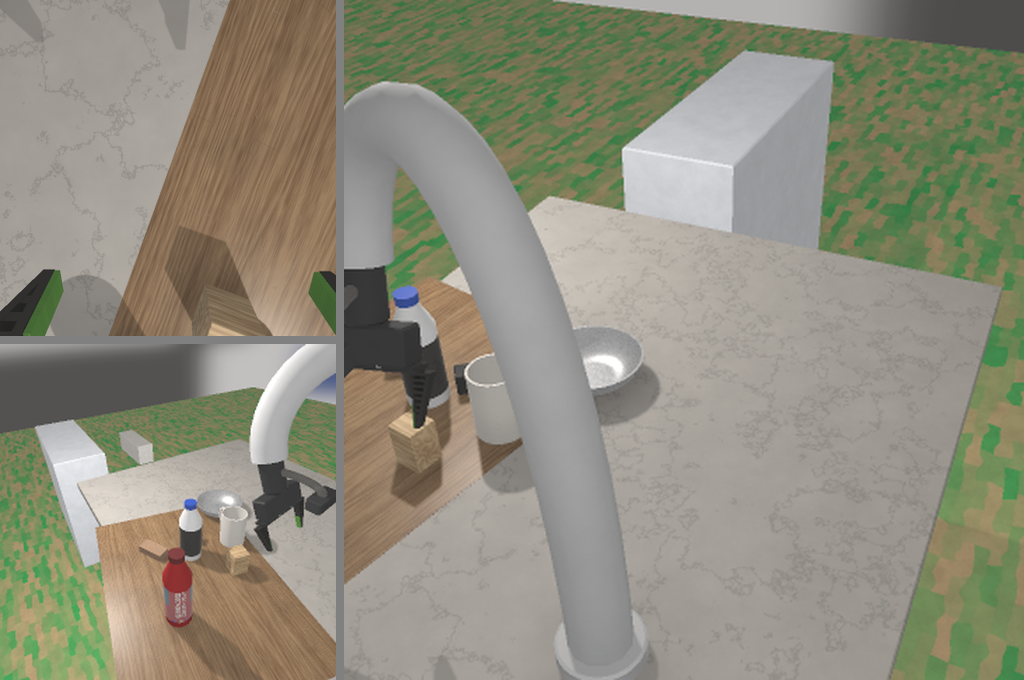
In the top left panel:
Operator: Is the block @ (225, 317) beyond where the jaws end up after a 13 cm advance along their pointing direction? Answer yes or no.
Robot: No.
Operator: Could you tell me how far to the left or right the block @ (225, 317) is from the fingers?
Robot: 3.8 cm right.
